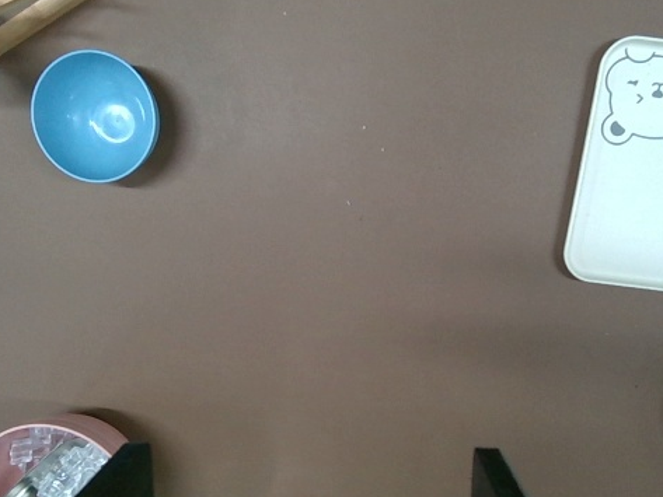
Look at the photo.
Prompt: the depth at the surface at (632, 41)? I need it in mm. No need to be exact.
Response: 573

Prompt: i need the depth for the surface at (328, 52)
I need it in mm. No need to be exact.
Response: 604

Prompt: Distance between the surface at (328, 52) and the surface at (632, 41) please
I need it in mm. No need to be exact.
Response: 325

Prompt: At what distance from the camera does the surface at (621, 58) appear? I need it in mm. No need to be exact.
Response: 578

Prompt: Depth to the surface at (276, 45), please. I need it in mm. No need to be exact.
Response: 607

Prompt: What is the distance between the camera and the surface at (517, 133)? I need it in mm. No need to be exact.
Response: 600

